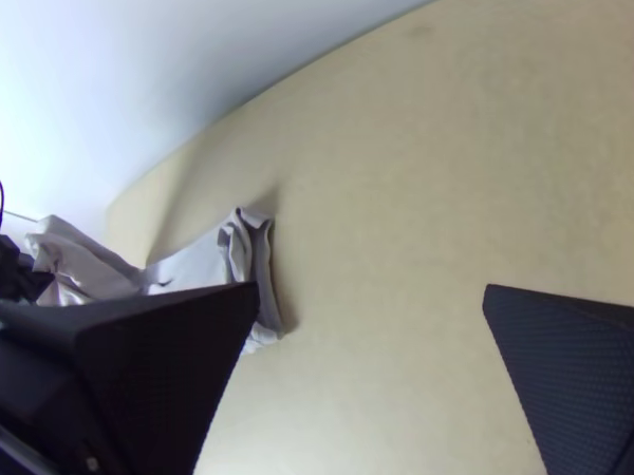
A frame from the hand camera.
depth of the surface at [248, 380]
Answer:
42.3cm
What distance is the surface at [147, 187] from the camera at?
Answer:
72.2cm
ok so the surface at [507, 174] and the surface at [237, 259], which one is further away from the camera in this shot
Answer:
the surface at [237, 259]
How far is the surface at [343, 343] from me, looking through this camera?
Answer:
34.7cm
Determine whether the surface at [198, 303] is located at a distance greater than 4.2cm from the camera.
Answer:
yes
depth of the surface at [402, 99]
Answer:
35.4cm
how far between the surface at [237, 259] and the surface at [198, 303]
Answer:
35.0cm
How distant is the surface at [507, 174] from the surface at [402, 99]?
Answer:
14.4cm
